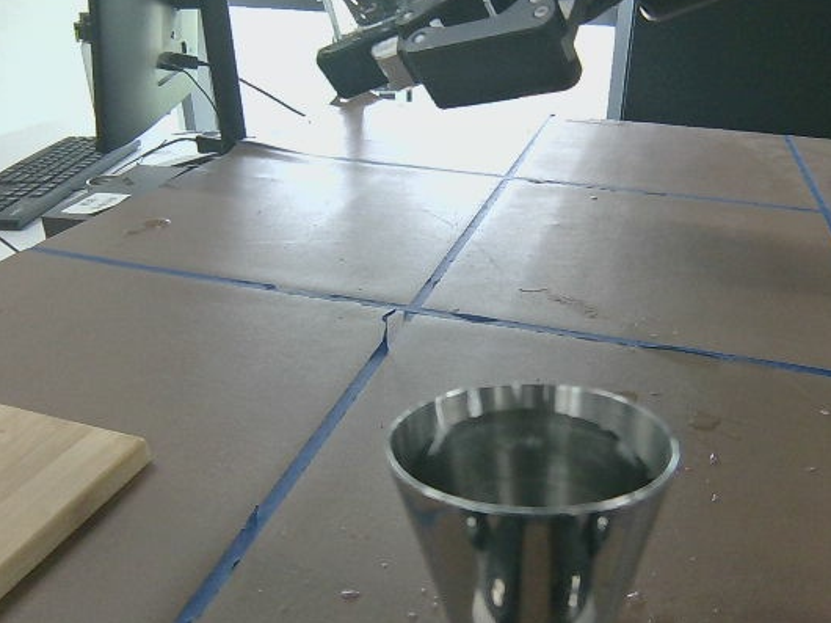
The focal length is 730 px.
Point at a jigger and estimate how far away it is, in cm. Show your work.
Position in the image: (526, 581)
Endpoints: (416, 531), (648, 531)
Span in pixels = 648 - 416 = 232 px
True span: about 4.3 cm
Depth = focal length * true span / span in pixels = 730 * 4.3 / 232 = 13.5 cm
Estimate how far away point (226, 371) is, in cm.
53.6
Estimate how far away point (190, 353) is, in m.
0.554
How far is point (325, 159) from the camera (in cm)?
102.5
